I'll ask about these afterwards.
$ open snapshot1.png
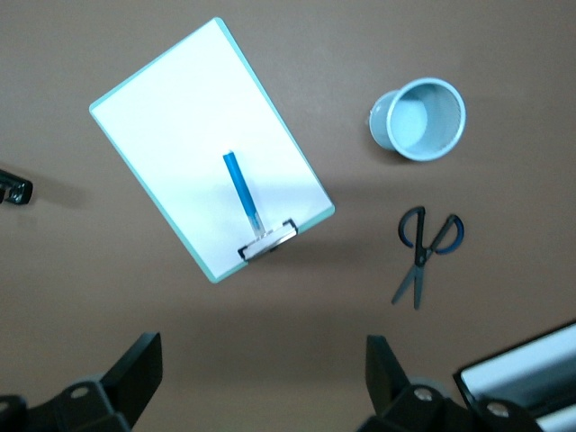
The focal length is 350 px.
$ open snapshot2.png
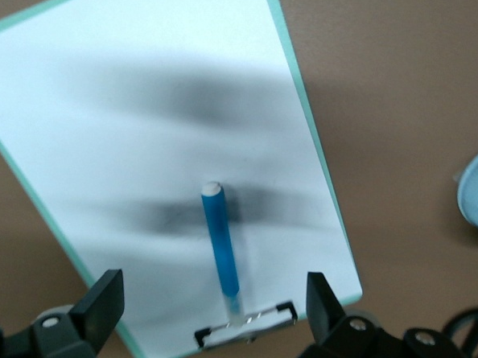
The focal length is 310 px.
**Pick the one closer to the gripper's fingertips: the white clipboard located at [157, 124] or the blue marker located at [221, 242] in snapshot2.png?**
blue marker

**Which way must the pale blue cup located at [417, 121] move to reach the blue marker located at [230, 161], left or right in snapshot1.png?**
left

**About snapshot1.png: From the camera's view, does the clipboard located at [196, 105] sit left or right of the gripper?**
left

